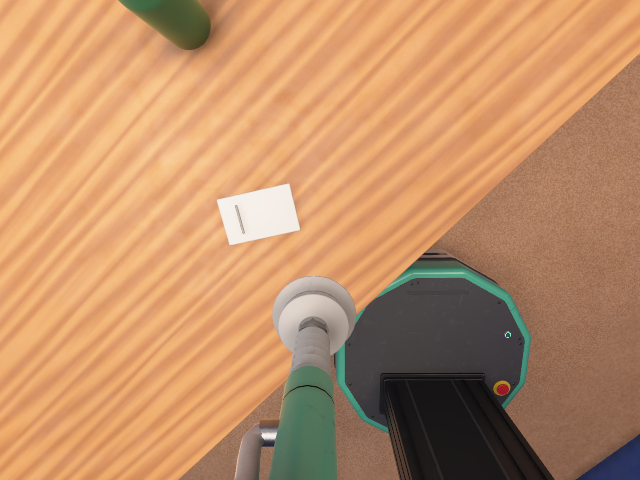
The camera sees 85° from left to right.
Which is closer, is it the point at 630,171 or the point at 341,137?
the point at 341,137

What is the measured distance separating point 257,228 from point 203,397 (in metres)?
0.237

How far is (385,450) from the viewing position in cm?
134.3

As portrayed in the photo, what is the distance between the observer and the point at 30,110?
0.374 m

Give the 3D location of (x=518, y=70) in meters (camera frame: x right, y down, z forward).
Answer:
(0.205, -0.175, 0.360)

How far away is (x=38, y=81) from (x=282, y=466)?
1.513 ft

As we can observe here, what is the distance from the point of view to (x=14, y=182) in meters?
0.392

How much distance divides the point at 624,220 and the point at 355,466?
51.06 inches

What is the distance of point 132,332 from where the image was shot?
431 mm

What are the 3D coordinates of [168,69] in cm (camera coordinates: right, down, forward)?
(-15.8, -17.8, 36.4)

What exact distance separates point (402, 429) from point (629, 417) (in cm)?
111.2

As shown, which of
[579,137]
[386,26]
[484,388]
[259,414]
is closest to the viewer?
[386,26]

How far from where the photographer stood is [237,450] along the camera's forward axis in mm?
1351

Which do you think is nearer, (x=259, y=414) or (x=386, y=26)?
(x=386, y=26)

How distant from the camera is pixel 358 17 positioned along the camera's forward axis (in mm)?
351

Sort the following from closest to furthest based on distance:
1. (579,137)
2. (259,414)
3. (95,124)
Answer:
(95,124)
(579,137)
(259,414)

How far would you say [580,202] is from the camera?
1124mm

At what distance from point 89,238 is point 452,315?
0.856 m

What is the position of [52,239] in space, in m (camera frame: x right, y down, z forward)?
(-0.312, -0.001, 0.406)

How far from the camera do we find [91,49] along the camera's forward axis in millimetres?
360

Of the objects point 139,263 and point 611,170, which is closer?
point 139,263

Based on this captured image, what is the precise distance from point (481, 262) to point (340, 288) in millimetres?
1126

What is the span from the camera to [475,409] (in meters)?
0.857
